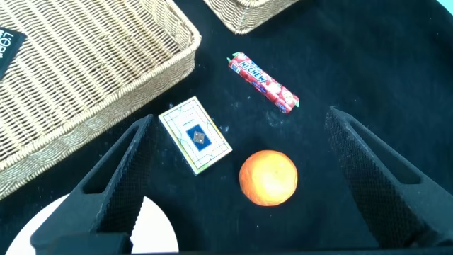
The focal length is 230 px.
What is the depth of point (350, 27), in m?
0.47
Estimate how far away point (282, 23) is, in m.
0.43
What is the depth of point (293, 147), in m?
0.35
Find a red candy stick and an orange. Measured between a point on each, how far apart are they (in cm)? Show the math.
Red candy stick: pixel (241, 64), depth ~ 36.2 cm
Orange: pixel (267, 173), depth ~ 26.5 cm
Offset in the image plane ~ 15.5 cm
Depth offset = 36.2 - 26.5 = 9.7 cm
Total distance = sqrt(offset in the image plane**2 + depth offset**2) = sqrt(15.5**2 + 9.7**2) = 18.3 cm
